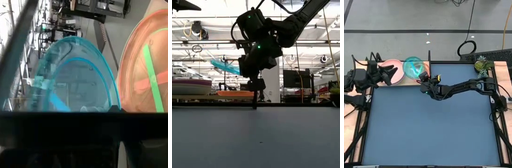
> What is the depth value of the surface at (158, 65) (cm)? Number only.
17.8
> In this picture, how far from the camera is the surface at (110, 155) (cm)? Number only.
3.5
> closer one? the surface at (87, 7) / the surface at (161, 82)
surface at (161, 82)
> Depth to the surface at (144, 77), please. (in cm) Number only.
20.5
> Please identify which of the surface at (121, 78) and the surface at (166, 17) is nearest the camera.
surface at (166, 17)
> Give me the direct distance from the surface at (166, 17) to the surface at (144, 77). (in cm) Number only.
8.0
